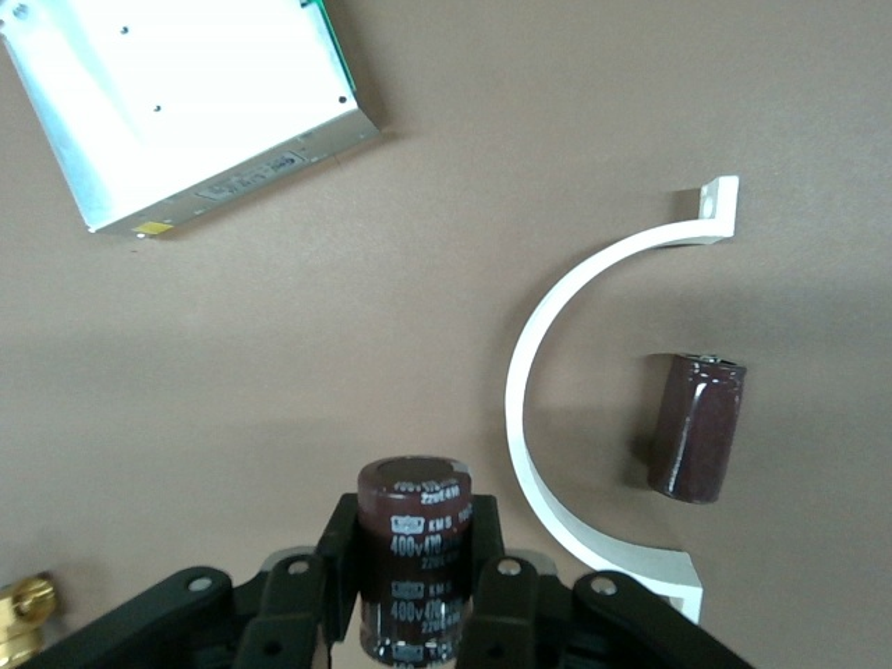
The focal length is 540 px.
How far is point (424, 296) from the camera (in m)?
0.259
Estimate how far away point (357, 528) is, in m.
0.147
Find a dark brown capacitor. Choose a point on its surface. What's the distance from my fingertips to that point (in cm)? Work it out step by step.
Where the fingertips would meet: pixel (416, 544), depth ≈ 16.4 cm
Dark brown capacitor: pixel (704, 383), depth ≈ 22.6 cm
Forward = object depth − fingertip depth = 22.6 − 16.4 = 6.2 cm
Right of the fingertips ≈ 11.7 cm
Down from the fingertips ≈ -4.4 cm
Distance = √(forward² + right² + down²) = √(6.2² + 11.7² + (-4.4)²) = 14.0 cm
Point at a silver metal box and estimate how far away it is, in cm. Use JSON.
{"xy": [174, 105], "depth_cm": 22.1}
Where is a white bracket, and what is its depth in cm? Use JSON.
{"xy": [664, 570], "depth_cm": 24.6}
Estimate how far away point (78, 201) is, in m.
0.230
